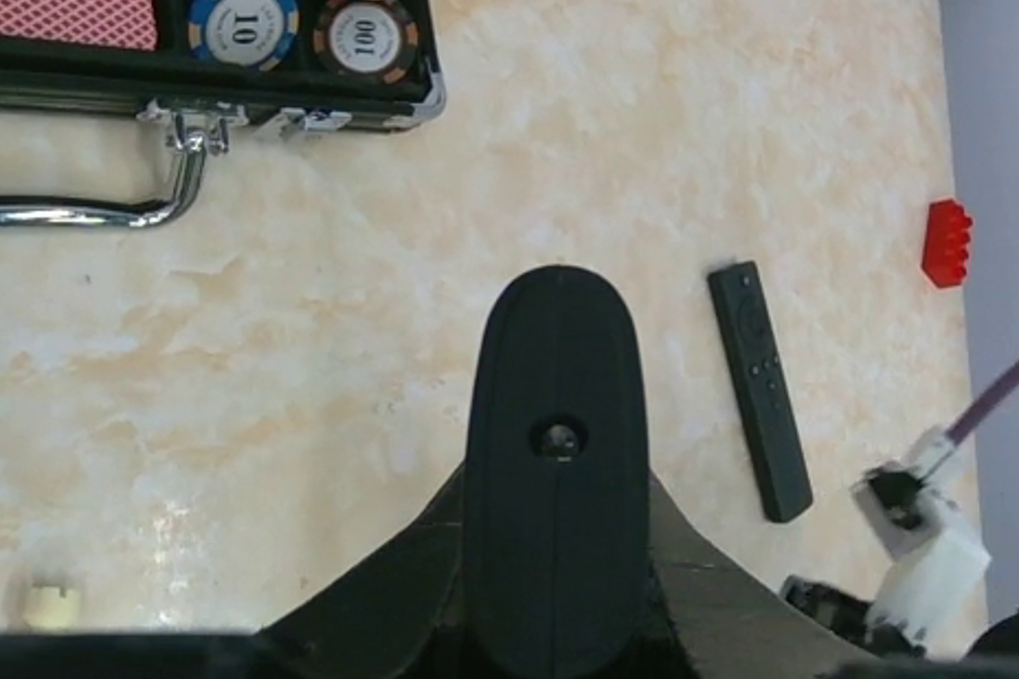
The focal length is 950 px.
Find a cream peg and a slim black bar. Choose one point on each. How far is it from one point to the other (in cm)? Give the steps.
Cream peg: pixel (53, 600), depth ≈ 27.9 cm
Slim black bar: pixel (758, 392), depth ≈ 54.3 cm
Offset across the image ≈ 26.9 cm
Depth offset = 54.3 - 27.9 = 26.4 cm
Total distance = √(offset across the image² + depth offset²) = √(26.9² + 26.4²) = 37.7 cm
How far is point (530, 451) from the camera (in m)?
0.082
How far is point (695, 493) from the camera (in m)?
0.508
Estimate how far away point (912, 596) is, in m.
0.374
